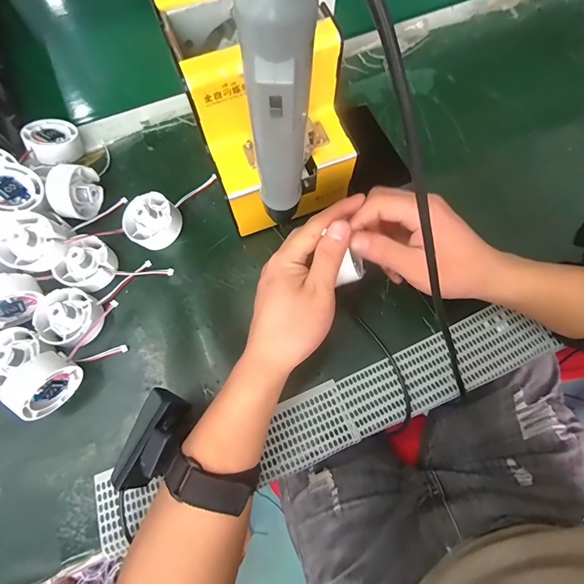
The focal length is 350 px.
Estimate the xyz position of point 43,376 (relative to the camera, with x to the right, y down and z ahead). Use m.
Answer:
(-0.203, 0.069, 0.283)

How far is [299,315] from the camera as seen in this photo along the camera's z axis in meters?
0.243

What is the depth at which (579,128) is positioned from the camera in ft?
1.371

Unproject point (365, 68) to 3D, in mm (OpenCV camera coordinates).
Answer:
(93, -283, 438)

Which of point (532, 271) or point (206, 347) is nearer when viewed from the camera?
point (532, 271)

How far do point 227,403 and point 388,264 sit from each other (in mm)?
162

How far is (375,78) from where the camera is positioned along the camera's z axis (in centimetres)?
43.7

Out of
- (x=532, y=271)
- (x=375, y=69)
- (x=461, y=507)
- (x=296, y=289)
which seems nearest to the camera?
(x=296, y=289)

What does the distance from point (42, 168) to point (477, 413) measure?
1.967ft

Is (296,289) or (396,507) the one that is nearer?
(296,289)

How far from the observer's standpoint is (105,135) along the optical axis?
41.5 cm

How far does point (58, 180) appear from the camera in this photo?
34.9 centimetres

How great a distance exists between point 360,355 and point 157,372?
0.193m

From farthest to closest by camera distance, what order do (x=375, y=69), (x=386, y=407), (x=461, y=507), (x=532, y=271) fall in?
(x=375, y=69), (x=461, y=507), (x=386, y=407), (x=532, y=271)

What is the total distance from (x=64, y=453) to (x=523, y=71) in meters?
0.663

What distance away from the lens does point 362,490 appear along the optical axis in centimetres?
43.4

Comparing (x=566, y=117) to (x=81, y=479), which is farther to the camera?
(x=566, y=117)

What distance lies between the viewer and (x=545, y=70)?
0.436 m

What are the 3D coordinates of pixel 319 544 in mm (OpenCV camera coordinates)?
(34, 310, 425)

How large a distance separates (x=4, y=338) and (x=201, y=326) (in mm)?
180

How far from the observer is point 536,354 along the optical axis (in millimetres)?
332

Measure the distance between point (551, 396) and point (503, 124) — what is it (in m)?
0.344

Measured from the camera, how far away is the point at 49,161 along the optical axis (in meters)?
0.384
